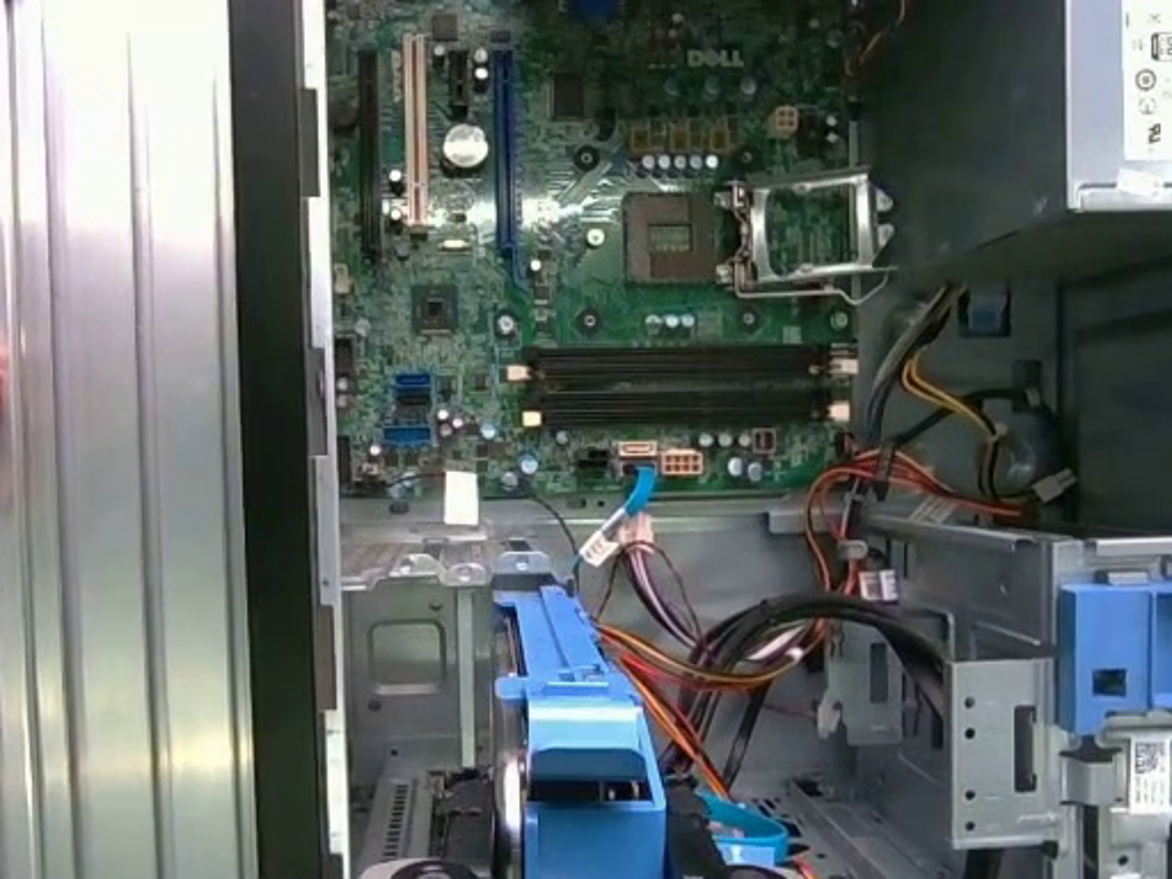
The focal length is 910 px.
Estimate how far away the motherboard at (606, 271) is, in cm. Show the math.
Real size ~ 21.6 cm
Endpoints: (601, 19), (612, 486)
Apparent size = sqrt((612 - 601)**2 + (486 - 19)**2) = 467 px
Depth = focal length * real size / apparent size = 910 * 21.6 / 467 = 42.1 cm
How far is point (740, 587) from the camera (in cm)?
44.0
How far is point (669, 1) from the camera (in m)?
0.417
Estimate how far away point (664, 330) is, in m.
0.422
